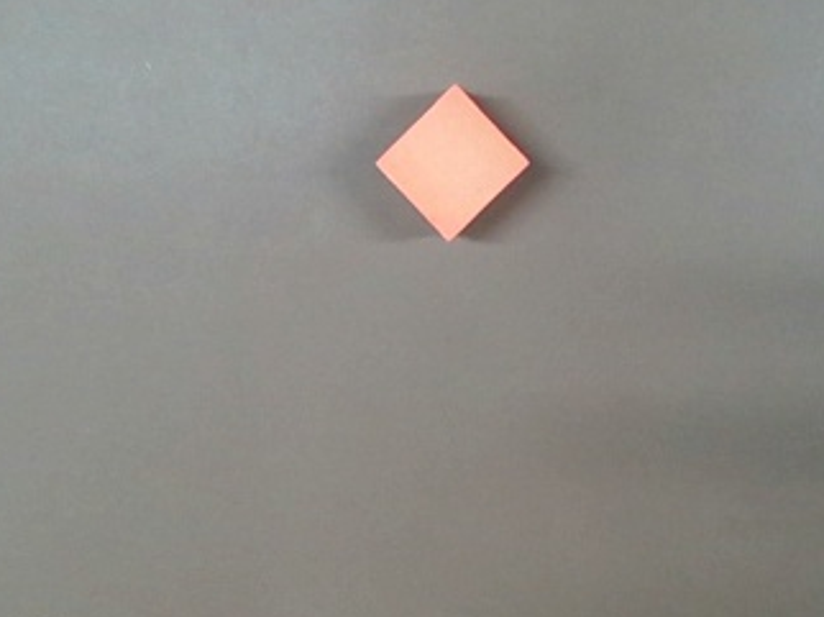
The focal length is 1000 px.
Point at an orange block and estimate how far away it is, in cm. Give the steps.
Location: (454, 162)
Opposite edges: (410, 201), (492, 124)
Size in pixels = √((492 - 410)² + (201 - 124)²) = 112 px
Physical size ≈ 6.1 cm
Distance from the camera = focal length · physical size / size in pixels = 1000 · 6.1 / 112 = 54.5 cm
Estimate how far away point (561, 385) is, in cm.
61.8
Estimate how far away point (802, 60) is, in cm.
57.9
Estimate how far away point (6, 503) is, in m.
0.65
